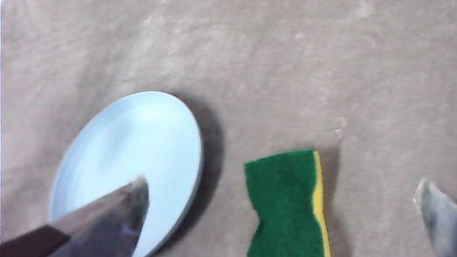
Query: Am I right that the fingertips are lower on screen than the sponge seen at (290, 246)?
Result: no
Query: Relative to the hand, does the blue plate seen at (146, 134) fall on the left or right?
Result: left
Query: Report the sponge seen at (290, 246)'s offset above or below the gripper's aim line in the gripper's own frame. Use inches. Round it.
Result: 5 down
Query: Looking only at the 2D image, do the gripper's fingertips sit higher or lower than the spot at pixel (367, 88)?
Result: lower
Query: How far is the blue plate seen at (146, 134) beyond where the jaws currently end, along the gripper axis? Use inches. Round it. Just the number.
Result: 12
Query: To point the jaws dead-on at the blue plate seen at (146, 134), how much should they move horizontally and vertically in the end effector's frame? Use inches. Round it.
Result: 6 left / 5 down
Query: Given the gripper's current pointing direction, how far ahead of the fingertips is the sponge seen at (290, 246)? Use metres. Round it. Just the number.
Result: 0.13
